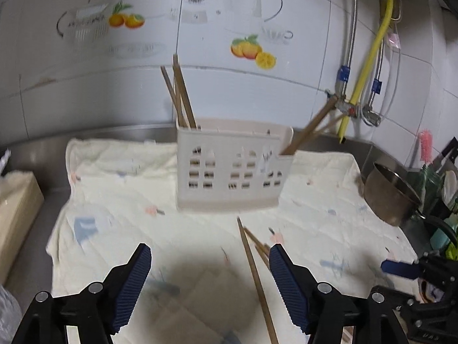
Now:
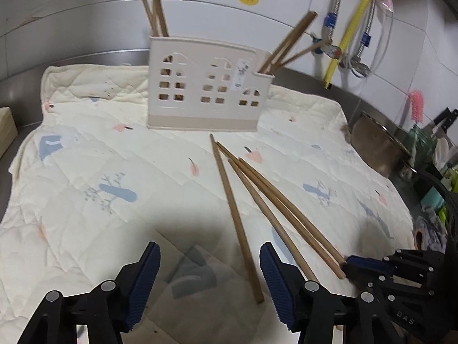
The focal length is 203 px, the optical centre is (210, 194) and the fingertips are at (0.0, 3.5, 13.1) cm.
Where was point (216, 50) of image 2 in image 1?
[242, 141]
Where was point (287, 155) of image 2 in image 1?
[306, 230]
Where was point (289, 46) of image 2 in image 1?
[310, 130]
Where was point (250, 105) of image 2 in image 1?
[273, 185]
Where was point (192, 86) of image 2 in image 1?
[220, 175]
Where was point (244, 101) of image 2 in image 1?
[268, 182]
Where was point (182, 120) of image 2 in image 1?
[210, 204]
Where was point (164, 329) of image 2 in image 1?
out of view
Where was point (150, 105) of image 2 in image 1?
[179, 189]
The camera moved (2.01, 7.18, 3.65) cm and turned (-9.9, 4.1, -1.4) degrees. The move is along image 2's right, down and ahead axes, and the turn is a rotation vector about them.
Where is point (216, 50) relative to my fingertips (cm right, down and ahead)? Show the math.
In image 1: (242, 141)
Lens distortion: too large to triangulate
Depth by eye ≈ 21.8 cm
Right of the camera ≈ 0.8 cm
Down from the camera ≈ -18.9 cm
From the fingertips = (right, down, depth) - fingertips = (0.8, -18.9, 21.8) - (0.0, 3.5, 13.1) = (0.8, -22.4, 8.7) cm
If I closed now, would that point be between the fingertips? no
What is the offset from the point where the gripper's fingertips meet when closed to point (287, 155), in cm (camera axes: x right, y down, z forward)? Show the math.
In image 1: (306, 230)
Lens distortion: too large to triangulate
Depth by eye ≈ 30.5 cm
Right of the camera ≈ 12.5 cm
Down from the camera ≈ -6.2 cm
From the fingertips = (right, down, depth) - fingertips = (12.5, -6.2, 30.5) - (0.0, 3.5, 13.1) = (12.5, -9.7, 17.4) cm
If I closed now, would that point be between the fingertips? no
